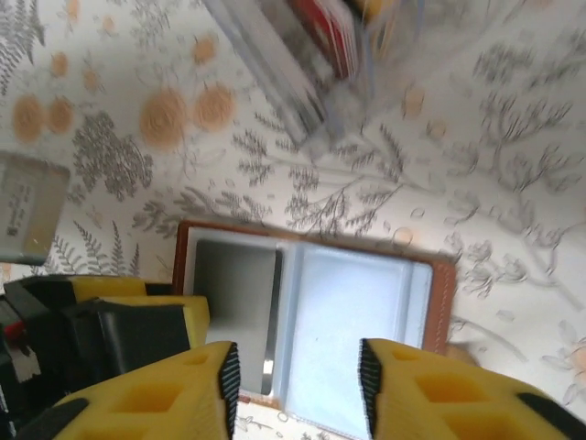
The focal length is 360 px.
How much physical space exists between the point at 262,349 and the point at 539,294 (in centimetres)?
14.2

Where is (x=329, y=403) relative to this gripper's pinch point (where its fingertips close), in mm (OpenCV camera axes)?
(17, 66, 102)

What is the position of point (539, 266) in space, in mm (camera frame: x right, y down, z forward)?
(110, 21, 160)

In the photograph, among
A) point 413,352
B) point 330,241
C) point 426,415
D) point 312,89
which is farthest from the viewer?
point 330,241

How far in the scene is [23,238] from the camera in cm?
14.0

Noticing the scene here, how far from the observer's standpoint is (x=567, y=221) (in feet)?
0.509

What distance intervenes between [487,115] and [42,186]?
19.7cm

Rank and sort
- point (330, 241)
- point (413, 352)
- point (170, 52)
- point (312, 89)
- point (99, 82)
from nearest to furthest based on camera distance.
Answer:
point (413, 352)
point (312, 89)
point (330, 241)
point (170, 52)
point (99, 82)

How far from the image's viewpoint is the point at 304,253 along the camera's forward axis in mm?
192

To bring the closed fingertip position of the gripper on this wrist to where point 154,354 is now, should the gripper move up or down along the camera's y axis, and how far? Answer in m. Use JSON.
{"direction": "down", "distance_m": 0.024}

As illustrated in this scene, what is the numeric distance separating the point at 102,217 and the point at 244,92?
146 mm

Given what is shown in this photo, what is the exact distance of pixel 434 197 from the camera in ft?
0.577

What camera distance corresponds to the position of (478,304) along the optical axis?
17.0 centimetres

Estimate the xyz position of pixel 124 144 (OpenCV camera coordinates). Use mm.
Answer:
(-122, -54, 255)

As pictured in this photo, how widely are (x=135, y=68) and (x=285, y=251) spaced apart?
0.172 m

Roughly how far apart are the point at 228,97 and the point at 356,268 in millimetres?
129

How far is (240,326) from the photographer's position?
0.206 metres

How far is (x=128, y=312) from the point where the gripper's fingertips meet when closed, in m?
0.091

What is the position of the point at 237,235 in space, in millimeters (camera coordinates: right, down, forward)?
(-34, 9, 207)

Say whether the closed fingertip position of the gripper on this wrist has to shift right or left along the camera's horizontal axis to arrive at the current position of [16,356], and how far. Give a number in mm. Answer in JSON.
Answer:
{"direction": "left", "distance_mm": 102}

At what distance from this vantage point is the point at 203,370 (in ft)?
0.239

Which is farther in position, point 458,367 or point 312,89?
point 312,89

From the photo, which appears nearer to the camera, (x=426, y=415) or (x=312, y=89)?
(x=426, y=415)

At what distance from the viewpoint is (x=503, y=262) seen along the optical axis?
165 mm

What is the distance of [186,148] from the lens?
234mm

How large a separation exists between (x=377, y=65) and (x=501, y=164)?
7.8 centimetres

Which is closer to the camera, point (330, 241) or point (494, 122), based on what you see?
point (494, 122)
